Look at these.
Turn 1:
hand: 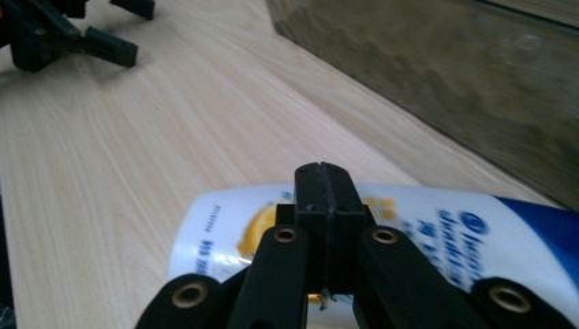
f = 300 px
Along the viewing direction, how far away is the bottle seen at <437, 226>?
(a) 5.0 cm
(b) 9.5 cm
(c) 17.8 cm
(b) 9.5 cm
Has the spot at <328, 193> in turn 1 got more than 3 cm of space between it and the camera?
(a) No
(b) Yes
(b) Yes
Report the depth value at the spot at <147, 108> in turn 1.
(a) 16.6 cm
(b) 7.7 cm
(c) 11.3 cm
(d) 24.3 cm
(d) 24.3 cm
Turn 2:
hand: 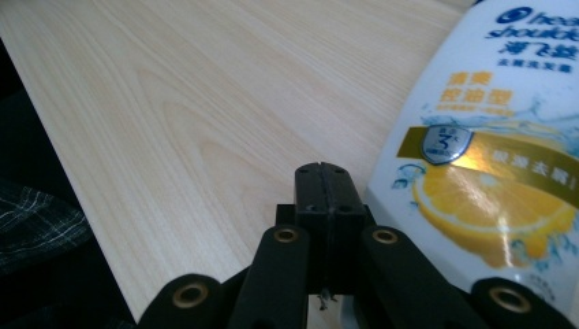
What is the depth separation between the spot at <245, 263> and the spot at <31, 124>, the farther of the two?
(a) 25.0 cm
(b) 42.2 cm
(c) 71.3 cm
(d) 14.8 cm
(d) 14.8 cm
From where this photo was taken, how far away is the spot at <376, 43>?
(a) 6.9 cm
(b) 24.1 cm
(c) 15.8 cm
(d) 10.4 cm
(c) 15.8 cm
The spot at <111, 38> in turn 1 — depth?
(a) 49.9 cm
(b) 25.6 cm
(b) 25.6 cm
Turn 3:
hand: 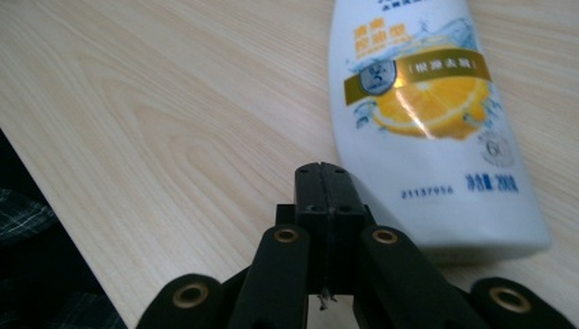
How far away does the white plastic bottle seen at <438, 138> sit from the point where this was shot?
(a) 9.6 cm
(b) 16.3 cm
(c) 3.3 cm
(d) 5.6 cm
(a) 9.6 cm
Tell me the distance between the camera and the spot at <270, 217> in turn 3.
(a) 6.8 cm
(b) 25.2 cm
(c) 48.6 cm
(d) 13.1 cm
(d) 13.1 cm
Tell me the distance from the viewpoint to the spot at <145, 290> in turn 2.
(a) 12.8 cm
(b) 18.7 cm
(a) 12.8 cm
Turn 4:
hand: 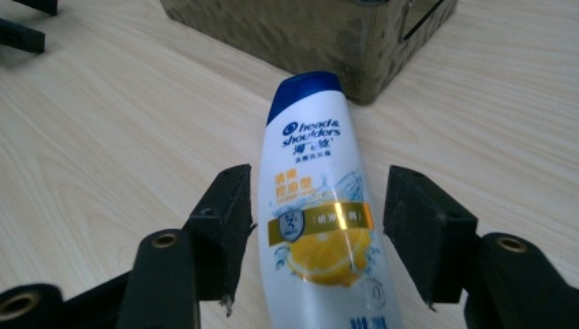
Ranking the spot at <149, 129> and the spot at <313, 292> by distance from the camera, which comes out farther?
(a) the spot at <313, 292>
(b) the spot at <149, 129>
(b) the spot at <149, 129>
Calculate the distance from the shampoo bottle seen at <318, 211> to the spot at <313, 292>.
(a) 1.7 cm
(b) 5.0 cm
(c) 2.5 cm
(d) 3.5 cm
(d) 3.5 cm
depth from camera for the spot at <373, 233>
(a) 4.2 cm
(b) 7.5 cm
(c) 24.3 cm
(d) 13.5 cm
(d) 13.5 cm
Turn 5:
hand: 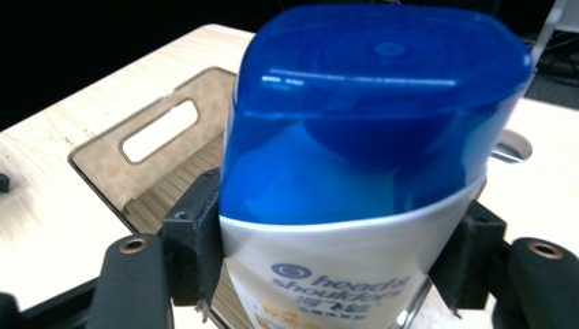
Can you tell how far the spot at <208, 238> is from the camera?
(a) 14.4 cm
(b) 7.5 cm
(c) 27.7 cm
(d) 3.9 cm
(b) 7.5 cm
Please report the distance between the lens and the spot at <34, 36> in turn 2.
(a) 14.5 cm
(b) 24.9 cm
(b) 24.9 cm
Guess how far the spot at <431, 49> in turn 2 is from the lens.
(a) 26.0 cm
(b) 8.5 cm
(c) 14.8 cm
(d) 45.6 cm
(c) 14.8 cm
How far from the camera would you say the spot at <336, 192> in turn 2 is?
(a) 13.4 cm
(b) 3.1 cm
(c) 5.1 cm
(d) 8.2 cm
(d) 8.2 cm
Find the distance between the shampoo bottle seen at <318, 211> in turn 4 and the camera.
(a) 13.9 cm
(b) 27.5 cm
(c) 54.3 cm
(a) 13.9 cm
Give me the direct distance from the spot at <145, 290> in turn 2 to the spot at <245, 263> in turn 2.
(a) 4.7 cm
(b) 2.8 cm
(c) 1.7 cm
(a) 4.7 cm
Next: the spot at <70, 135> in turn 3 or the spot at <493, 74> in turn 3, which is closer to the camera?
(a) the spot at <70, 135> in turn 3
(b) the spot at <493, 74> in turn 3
(b) the spot at <493, 74> in turn 3
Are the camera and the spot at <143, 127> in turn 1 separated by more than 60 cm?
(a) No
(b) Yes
(a) No
